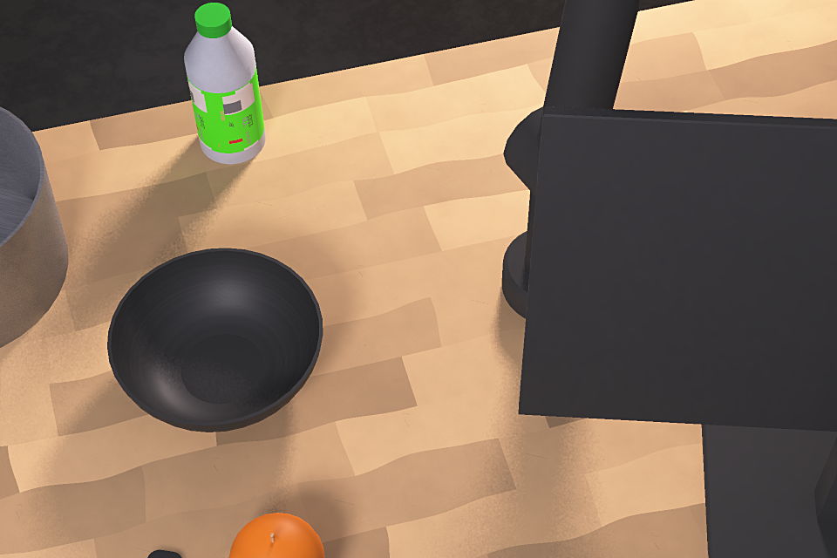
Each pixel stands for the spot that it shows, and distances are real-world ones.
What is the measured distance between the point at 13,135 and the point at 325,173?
276 mm

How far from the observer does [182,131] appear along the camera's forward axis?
4.575 feet

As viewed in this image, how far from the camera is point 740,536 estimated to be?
112.9 centimetres

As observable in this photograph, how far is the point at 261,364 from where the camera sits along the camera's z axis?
1.233m

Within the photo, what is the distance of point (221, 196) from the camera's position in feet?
4.418

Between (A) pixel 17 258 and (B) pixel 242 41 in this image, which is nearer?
(A) pixel 17 258

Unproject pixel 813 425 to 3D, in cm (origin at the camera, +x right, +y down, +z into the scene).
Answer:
(28.5, 10.5, 107.7)

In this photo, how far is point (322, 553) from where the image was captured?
3.572ft

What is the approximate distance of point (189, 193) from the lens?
1.349 metres

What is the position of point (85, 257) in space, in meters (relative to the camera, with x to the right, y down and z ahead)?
(-0.291, -0.019, 1.307)

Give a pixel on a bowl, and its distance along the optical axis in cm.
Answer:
(215, 339), 124.8 cm

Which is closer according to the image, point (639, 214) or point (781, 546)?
point (639, 214)

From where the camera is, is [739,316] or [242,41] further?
[242,41]

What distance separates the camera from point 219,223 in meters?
1.328

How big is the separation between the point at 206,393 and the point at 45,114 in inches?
60.10

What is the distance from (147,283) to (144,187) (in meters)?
0.156

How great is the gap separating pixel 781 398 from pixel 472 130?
17.90 inches

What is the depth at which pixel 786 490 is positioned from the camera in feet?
3.778
